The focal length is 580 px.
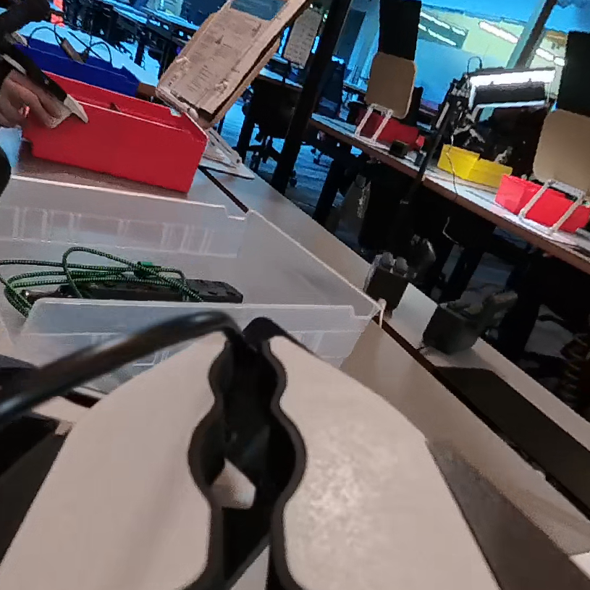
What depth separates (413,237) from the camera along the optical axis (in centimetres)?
285.0

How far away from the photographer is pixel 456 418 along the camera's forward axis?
23.15 inches

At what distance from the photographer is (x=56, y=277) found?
511mm

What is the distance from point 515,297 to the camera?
0.729 m

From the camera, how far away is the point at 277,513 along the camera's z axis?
79 mm
